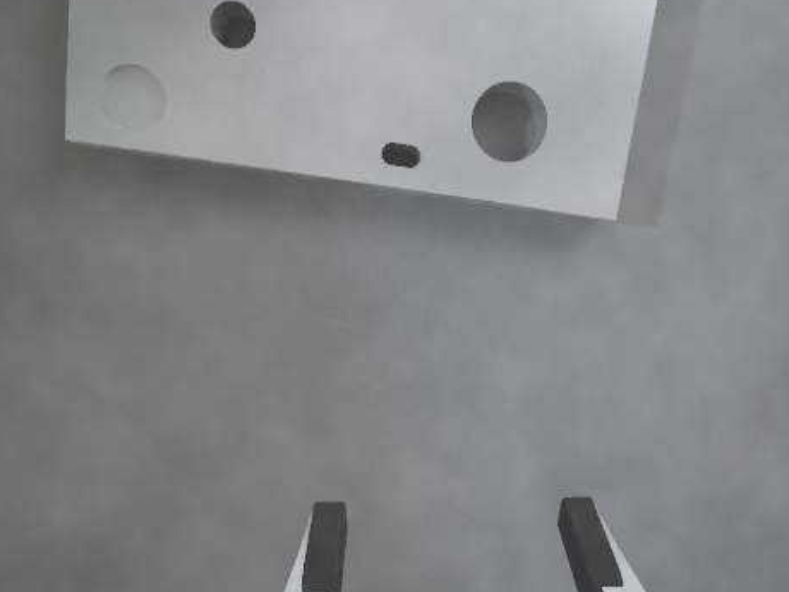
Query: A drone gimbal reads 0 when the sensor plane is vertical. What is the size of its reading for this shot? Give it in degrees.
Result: ~83 deg
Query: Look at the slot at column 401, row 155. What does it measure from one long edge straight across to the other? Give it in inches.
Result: ~0.3 in
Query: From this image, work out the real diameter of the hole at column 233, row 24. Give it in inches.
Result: ~0.6 in
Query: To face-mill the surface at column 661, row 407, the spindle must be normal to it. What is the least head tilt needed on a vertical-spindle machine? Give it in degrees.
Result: ~0 deg
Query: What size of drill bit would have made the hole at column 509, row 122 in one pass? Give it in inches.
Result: ~1.2 in
